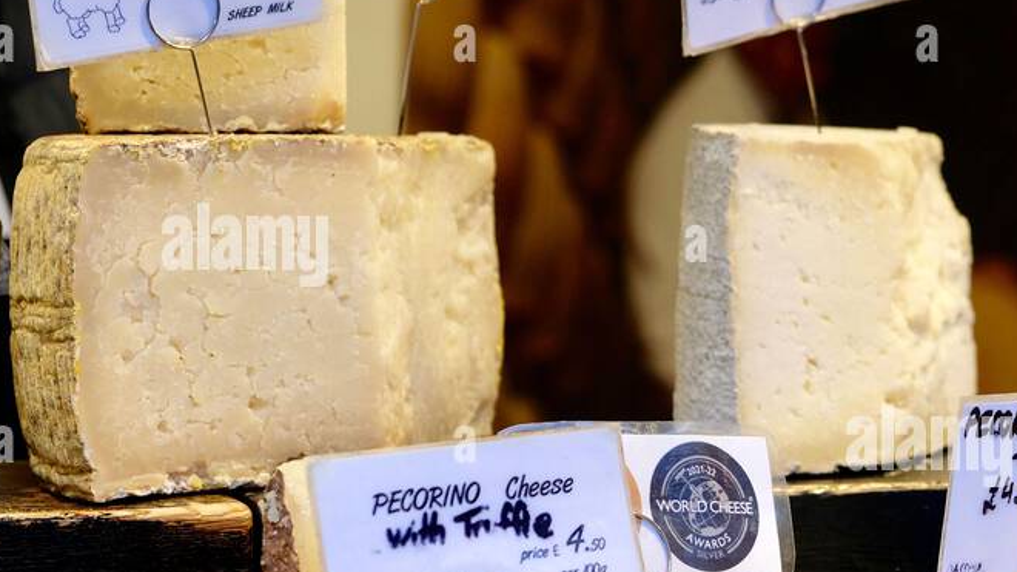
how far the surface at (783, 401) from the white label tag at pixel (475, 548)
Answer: 0.27 metres
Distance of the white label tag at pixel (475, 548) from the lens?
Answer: 1.10 metres
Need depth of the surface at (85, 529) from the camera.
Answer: 1.19 metres
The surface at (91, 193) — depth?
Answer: 1.22 metres
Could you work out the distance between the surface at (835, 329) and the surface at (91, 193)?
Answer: 0.29 metres
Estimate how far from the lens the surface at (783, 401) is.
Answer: 1.35 metres
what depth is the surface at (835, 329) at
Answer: 1.36 metres
